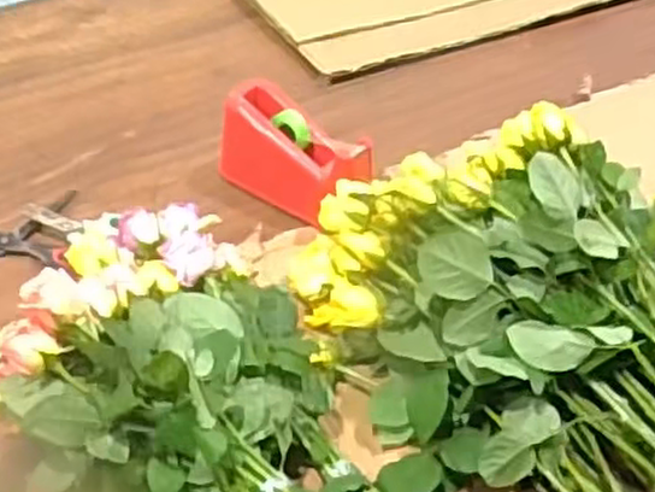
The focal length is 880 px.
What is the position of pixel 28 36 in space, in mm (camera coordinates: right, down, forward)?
(-465, -325, 1351)

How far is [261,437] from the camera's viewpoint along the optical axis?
70.2 cm

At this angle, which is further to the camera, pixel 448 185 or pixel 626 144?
pixel 626 144

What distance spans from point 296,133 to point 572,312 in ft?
1.288

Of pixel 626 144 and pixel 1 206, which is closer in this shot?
pixel 1 206

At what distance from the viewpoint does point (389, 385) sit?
80.2 centimetres

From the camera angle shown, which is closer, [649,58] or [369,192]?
[369,192]

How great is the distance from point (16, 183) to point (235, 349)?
0.445 metres

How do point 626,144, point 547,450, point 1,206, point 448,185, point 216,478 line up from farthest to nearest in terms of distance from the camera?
point 626,144, point 1,206, point 448,185, point 547,450, point 216,478

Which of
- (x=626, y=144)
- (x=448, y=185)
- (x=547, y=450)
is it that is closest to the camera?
(x=547, y=450)

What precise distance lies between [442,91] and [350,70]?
0.467 feet

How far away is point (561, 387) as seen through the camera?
2.539 feet

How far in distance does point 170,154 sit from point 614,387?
61.1 cm

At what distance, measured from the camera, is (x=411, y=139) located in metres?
1.241

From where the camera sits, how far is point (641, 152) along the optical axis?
124.2cm

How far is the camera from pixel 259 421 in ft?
2.307

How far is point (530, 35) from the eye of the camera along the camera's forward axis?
1448mm

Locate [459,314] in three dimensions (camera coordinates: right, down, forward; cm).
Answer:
(11.6, 6.0, 78.2)

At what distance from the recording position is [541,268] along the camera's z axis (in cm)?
80.6

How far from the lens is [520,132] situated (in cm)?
89.5

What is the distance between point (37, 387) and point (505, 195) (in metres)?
0.465

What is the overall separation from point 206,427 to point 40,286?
0.569 feet

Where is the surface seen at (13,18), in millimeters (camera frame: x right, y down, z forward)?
(-501, -363, 1388)
